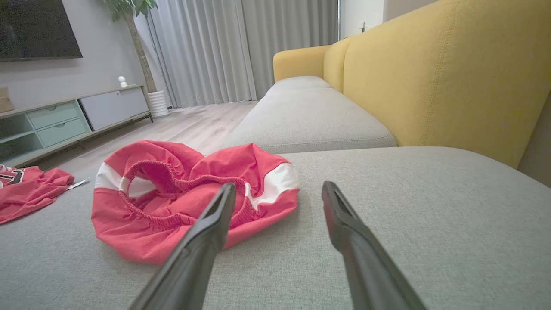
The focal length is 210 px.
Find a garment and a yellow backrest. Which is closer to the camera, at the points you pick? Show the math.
Garment: at (159, 181), depth ≈ 29.0 cm
Yellow backrest: at (448, 66), depth ≈ 47.7 cm
Compare the depths: 29.0 < 47.7
Answer: garment
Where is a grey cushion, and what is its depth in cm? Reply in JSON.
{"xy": [307, 119], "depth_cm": 73.5}
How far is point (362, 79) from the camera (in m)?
1.032
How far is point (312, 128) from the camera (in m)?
0.680
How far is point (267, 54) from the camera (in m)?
3.367
